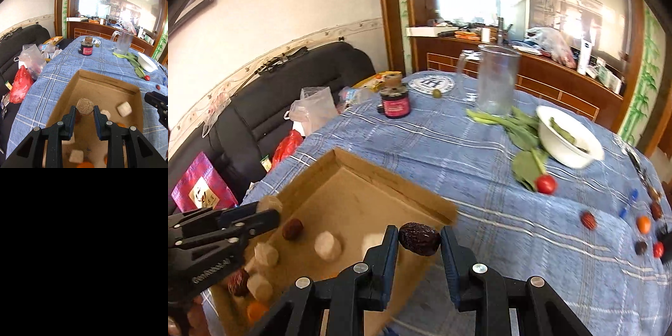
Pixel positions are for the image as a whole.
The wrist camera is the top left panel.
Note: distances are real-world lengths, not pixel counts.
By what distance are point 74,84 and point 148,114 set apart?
26.6 cm

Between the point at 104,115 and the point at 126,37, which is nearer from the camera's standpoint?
the point at 104,115

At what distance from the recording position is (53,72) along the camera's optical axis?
25.3cm

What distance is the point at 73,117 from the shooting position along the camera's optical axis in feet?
0.292

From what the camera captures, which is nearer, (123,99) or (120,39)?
(123,99)

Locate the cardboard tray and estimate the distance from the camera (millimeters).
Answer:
(105, 82), 234 millimeters

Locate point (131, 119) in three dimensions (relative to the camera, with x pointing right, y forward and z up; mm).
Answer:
(134, 177, -98)

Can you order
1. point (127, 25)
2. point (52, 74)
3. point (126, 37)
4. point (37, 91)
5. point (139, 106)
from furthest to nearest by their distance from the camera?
point (127, 25), point (126, 37), point (52, 74), point (37, 91), point (139, 106)

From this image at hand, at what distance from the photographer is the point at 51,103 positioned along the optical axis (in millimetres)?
192

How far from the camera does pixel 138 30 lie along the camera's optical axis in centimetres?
60.5

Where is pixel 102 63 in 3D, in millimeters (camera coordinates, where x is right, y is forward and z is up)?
(80, 322, 87)

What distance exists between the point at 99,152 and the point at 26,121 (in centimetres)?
18.9

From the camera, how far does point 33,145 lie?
0.040 metres

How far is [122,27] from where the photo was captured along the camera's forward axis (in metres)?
0.753

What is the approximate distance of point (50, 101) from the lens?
19.7 cm

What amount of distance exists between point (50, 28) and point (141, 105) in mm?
1538

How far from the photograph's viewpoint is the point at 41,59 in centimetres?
60.3

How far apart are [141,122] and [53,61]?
1.163 ft
